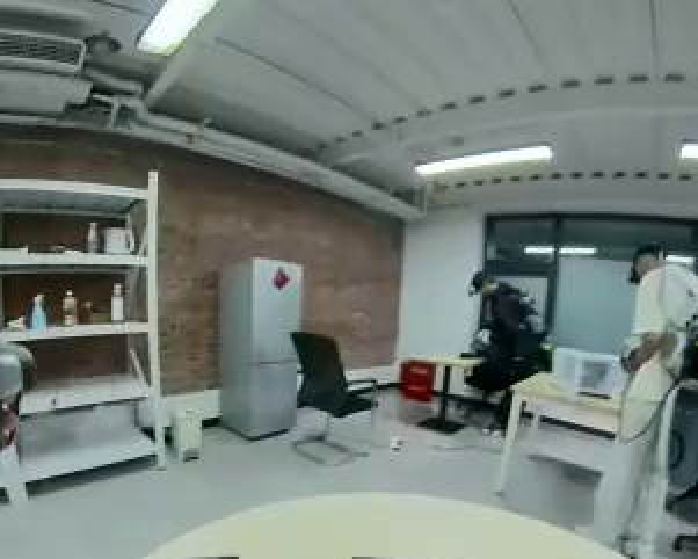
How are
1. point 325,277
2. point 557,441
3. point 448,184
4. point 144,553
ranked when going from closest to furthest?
point 144,553 → point 557,441 → point 325,277 → point 448,184

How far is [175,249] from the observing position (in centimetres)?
253.6

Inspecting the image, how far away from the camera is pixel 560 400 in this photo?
69.89 inches

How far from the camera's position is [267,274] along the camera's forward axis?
100.97 inches

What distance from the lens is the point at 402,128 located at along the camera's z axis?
3064 mm

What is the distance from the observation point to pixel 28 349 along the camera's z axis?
163.0cm

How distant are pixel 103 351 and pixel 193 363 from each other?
28.88 inches

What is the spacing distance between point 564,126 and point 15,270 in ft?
13.287

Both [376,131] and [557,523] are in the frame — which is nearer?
[557,523]

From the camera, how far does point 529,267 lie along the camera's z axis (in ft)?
13.617

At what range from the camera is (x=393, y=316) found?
4.761 meters

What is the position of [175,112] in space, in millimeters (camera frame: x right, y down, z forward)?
(-1357, -1450, 2702)

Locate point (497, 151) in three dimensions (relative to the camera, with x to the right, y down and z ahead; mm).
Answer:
(1136, -1010, 2734)

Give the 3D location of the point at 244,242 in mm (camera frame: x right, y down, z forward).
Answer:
(-899, -349, 3047)

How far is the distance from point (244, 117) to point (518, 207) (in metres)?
3.109

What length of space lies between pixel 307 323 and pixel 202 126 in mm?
2039

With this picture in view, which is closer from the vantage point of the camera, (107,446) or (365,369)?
(107,446)

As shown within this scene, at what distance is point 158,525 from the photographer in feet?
3.962

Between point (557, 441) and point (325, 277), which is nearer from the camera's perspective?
point (557, 441)

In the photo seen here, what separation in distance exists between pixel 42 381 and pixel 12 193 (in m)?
1.146

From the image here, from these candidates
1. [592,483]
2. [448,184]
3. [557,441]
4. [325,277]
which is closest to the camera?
[592,483]

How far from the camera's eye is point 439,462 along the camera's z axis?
232.1 centimetres

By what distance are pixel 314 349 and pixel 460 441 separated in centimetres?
163.6
